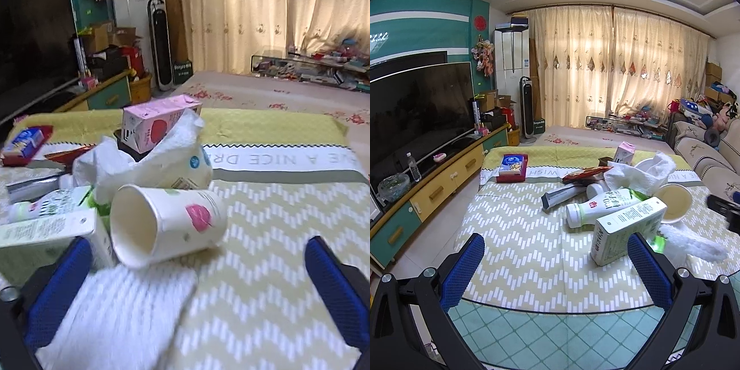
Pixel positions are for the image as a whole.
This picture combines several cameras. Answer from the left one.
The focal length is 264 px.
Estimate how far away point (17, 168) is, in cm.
38.0
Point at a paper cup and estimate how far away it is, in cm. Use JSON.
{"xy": [165, 225], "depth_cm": 17.9}
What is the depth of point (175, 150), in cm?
22.3
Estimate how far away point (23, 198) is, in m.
0.294
